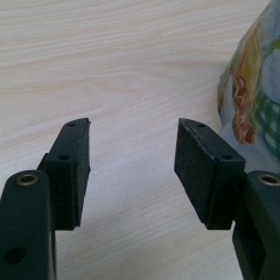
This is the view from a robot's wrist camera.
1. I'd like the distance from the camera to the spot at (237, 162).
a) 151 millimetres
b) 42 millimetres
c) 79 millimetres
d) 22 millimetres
c
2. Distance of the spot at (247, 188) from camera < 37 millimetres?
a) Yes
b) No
b
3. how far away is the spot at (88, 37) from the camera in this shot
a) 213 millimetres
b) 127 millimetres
a
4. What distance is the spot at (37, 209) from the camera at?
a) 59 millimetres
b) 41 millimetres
a
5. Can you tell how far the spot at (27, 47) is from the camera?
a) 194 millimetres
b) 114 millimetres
a
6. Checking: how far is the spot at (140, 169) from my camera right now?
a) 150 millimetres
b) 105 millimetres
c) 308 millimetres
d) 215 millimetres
a
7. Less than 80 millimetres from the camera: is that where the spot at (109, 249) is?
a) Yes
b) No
b
